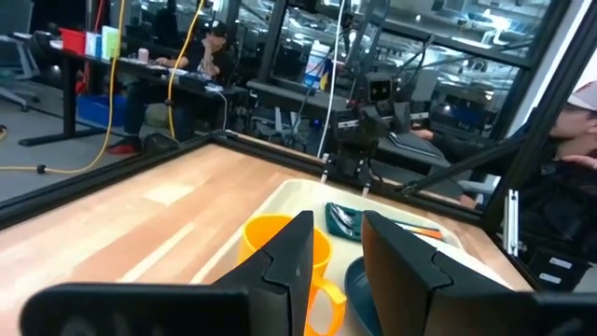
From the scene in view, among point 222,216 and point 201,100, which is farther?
point 201,100

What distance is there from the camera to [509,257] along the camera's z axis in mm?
612

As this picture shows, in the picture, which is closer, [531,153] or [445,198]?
[531,153]

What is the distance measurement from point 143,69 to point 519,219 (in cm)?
222.1

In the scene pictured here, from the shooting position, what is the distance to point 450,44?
3.214 meters

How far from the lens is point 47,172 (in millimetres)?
2069

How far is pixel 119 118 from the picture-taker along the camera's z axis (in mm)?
2883

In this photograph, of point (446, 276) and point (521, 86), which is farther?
point (521, 86)

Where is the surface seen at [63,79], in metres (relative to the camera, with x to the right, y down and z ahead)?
(-2.004, -0.771, 2.516)

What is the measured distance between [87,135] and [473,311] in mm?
3461

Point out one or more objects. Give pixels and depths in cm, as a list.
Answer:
- mug (322, 254): 29.1 cm

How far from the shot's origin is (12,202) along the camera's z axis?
347mm

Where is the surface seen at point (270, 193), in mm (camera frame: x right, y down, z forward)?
(-62, 45, 603)

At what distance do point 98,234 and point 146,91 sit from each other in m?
2.542

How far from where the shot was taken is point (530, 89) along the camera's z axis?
3.146 metres

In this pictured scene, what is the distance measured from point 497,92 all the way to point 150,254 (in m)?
3.870

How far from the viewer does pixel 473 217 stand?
2.465 feet

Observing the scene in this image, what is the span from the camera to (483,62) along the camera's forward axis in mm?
3231
